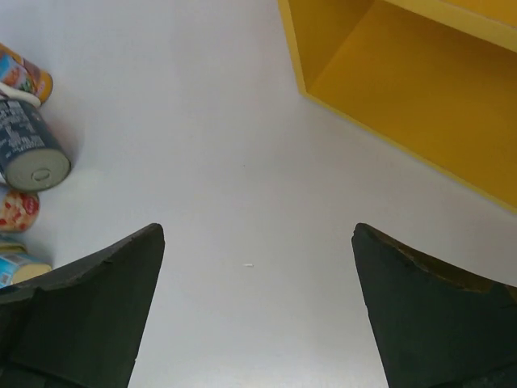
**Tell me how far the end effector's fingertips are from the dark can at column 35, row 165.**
Approx. 374 mm

